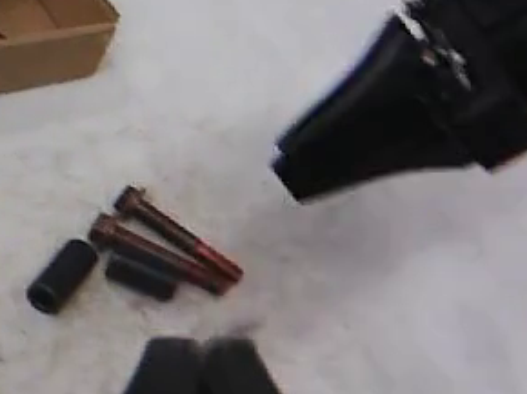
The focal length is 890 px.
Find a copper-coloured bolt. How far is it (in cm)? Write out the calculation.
Location: (133, 204)
Edges: (121, 196), (241, 268)
Size in pixels = sqrt((241 - 121)^2 + (268 - 196)^2) = 140 px
Physical size: about 7.0 cm
Distance = focal length * physical size / size in pixels = 890 * 7.0 / 140 = 44.5 cm
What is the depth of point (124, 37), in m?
0.553
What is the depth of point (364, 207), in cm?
52.2
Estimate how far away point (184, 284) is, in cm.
43.7
